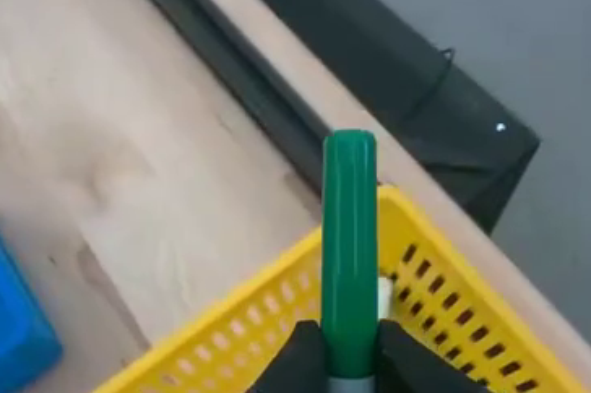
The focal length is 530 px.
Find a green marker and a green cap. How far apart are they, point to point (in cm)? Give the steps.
Green marker: pixel (351, 224), depth ~ 10.0 cm
Green cap: pixel (351, 187), depth ~ 10.0 cm
Difference across the image ~ 0.7 cm
Depth difference = 10.0 - 10.0 = 0.0 cm
Distance = sqrt(difference across the image**2 + depth difference**2) = sqrt(0.7**2 + 0.0**2) = 0.7 cm
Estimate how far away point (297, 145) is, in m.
0.230
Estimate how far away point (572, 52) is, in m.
1.269
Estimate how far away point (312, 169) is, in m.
0.226
